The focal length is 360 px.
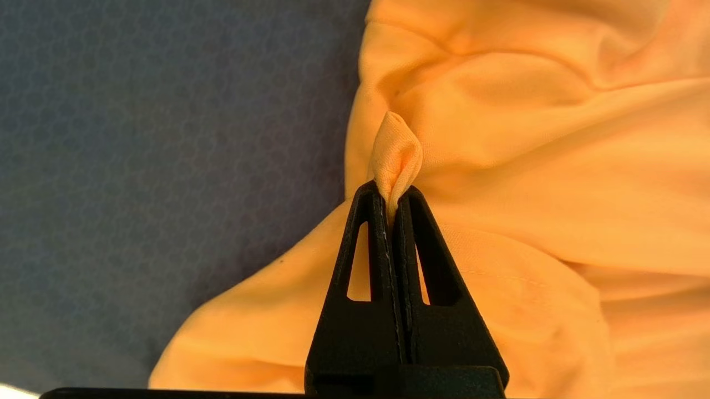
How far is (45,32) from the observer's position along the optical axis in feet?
0.490

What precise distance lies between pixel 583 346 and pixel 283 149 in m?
0.150

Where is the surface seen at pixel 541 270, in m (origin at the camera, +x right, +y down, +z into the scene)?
(0.076, 0.027, 0.147)

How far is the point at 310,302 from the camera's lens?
0.139 meters

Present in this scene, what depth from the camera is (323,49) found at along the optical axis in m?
0.150

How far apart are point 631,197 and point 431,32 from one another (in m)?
0.106

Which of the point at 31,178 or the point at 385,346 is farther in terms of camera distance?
the point at 31,178

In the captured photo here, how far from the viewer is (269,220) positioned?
0.158m

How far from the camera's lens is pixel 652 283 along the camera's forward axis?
0.522ft

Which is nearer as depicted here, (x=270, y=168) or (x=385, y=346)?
(x=385, y=346)

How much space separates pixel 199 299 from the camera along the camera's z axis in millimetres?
164

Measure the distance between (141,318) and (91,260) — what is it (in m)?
0.034

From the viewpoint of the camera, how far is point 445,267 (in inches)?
3.71

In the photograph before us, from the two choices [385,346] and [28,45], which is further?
[28,45]

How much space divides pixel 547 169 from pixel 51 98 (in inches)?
8.18

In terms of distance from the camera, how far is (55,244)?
0.522 feet

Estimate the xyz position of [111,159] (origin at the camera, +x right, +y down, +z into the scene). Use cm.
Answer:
(-10.4, -1.9, 15.3)

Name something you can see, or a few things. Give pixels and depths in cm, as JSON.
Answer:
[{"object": "garment", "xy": [554, 182], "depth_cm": 14.4}]
